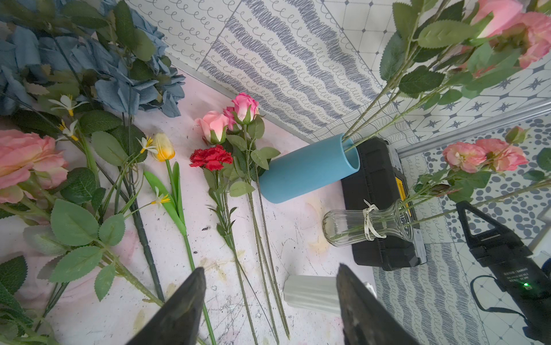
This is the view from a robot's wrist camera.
1. I'd like to know the distance between the pink flower at column 463, row 155 and the salmon-pink rose at column 46, row 161.
69.1 cm
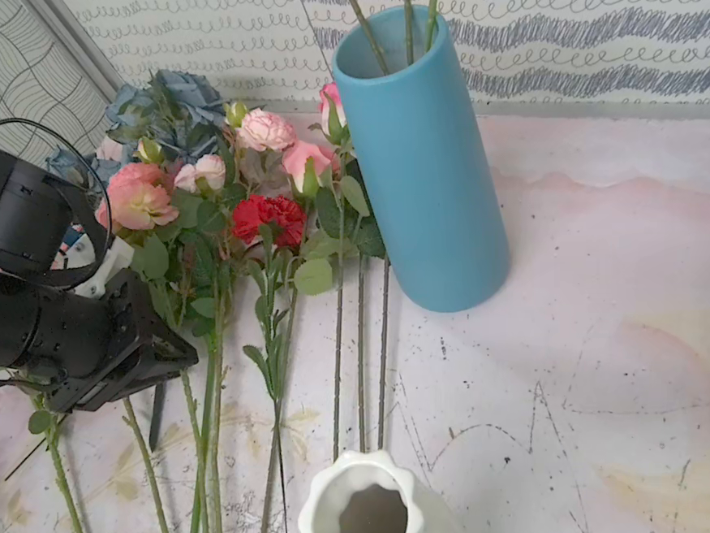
2. I'd like to know the distance between the blue vase at column 407, row 110 and the salmon-pink rose at column 305, row 153.
25.3 cm
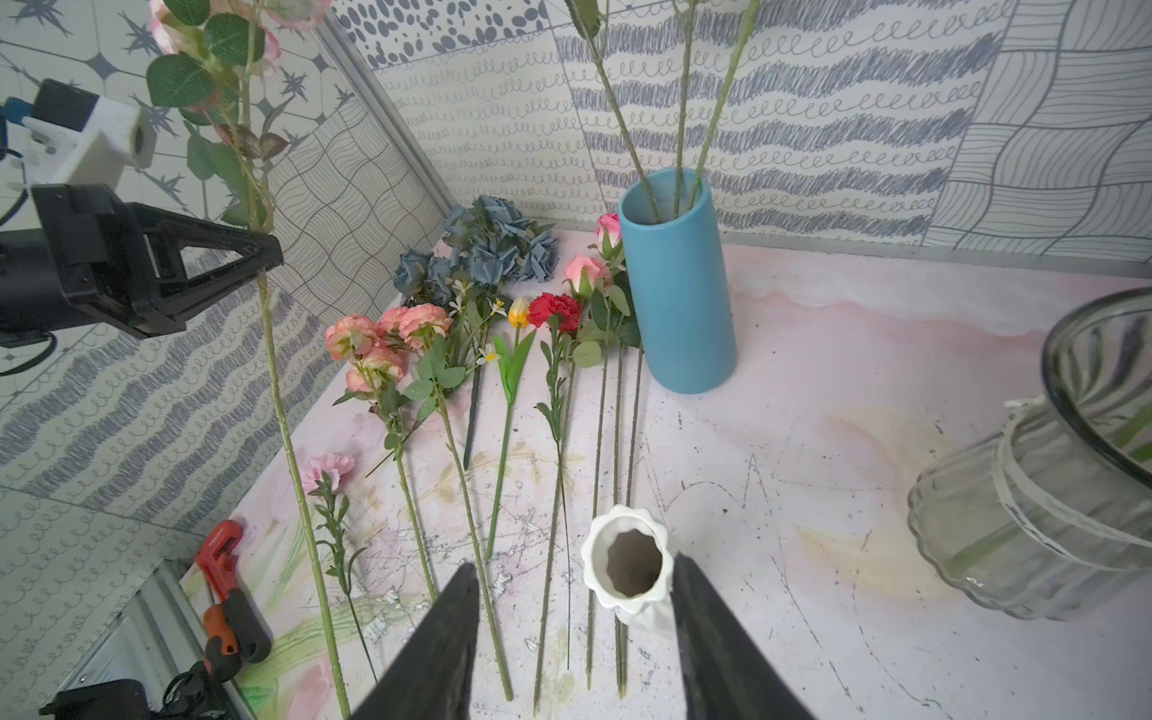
3. I'd like to know the distance between the red carnation at column 549, row 306 and the white vase at column 630, row 546.
32.1 cm
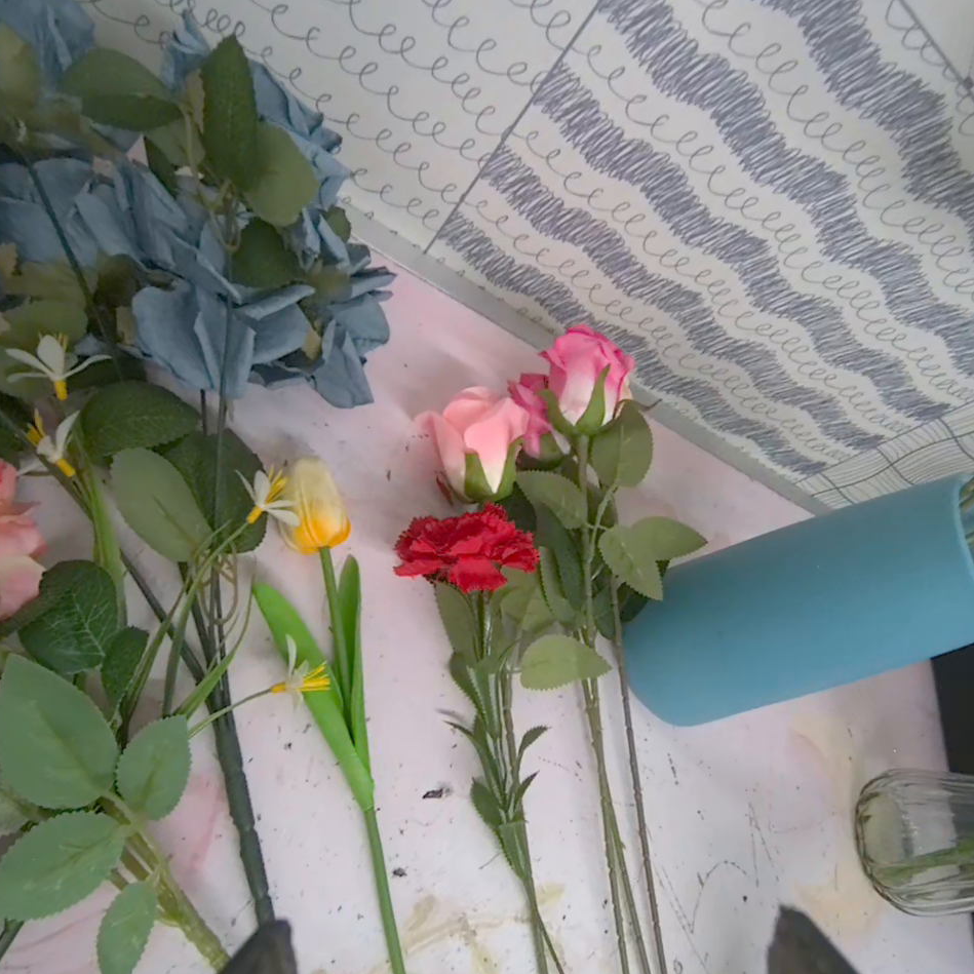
4. I'd like to know the distance between the pink flower at column 476, row 434 and the red carnation at column 456, row 549.
7.6 cm
